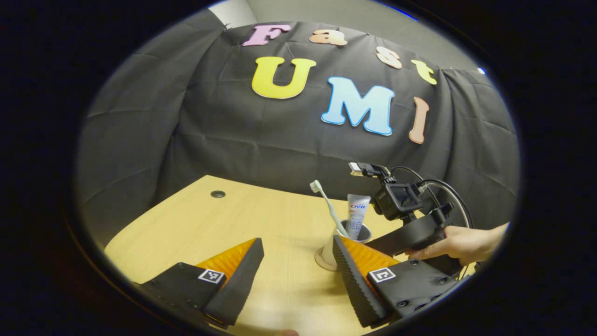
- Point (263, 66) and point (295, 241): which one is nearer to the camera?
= point (295, 241)
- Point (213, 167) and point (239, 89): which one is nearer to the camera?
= point (239, 89)
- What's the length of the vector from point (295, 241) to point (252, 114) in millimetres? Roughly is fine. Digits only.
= 712
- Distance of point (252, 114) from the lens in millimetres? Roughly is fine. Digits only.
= 725
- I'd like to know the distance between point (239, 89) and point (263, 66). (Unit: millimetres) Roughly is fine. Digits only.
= 218
